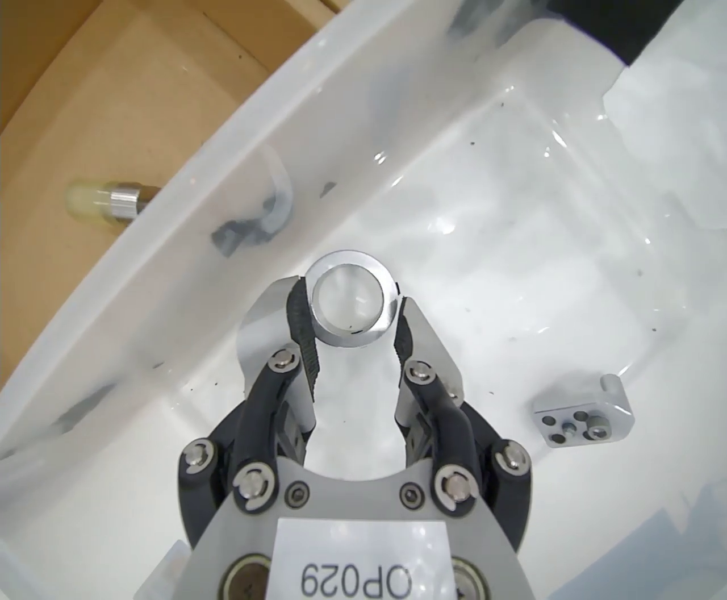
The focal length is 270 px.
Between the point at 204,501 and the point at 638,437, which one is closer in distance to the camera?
the point at 204,501

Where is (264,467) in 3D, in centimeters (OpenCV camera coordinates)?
(-2.0, 3.8, 6.2)

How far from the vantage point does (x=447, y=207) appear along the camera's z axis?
0.142 m

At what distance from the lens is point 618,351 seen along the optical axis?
14.5cm

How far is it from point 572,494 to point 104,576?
12.87 inches

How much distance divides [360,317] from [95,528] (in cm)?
23.8

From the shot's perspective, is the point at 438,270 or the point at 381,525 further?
the point at 438,270

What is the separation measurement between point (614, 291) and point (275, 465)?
187 mm

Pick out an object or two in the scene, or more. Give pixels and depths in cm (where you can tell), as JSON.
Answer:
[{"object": "capped metal cylinder", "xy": [108, 199], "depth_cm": 15.4}, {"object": "shiny metal ring", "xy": [386, 319]}, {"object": "clear plastic tray", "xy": [171, 239]}]

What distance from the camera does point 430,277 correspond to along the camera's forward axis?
0.477 ft

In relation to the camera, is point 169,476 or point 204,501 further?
point 169,476

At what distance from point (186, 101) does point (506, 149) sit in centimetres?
17.9

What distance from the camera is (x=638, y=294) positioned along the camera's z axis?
0.465 feet

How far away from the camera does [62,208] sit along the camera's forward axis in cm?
15.7

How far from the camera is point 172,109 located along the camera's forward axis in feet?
0.484

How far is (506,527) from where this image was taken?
5.7 centimetres

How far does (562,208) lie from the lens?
0.458 feet

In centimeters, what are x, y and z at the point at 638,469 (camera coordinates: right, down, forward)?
(17.8, 10.3, 15.0)
